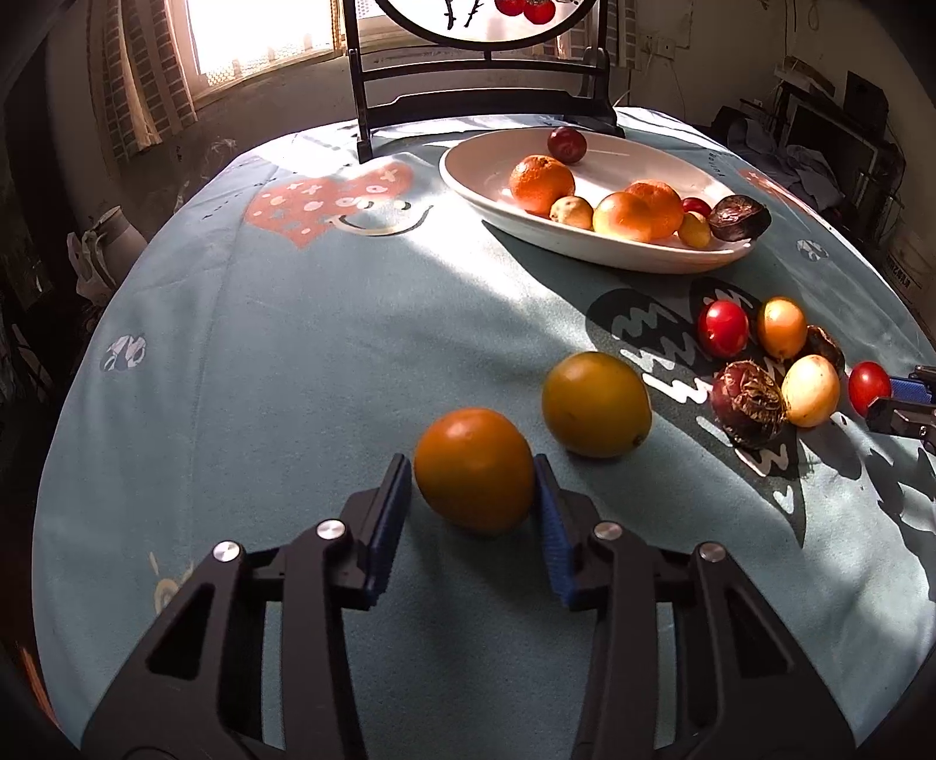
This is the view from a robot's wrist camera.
- After mirroring the image top-to-bottom, which would appear higher, the orange fruit at (x=472, y=463) or the small red fruit at (x=723, y=320)? Answer in JSON.
- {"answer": "the orange fruit"}
- If the camera pans right, does the small red fruit at (x=723, y=320) leave the frame later or earlier than whatever is at the centre right now? Answer in JSON.
- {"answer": "later"}
- With the origin at the small red fruit at (x=723, y=320) and x increasing to the left in the image, is the orange fruit at (x=472, y=463)'s x coordinate negative or positive? Answer in JSON.
- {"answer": "positive"}
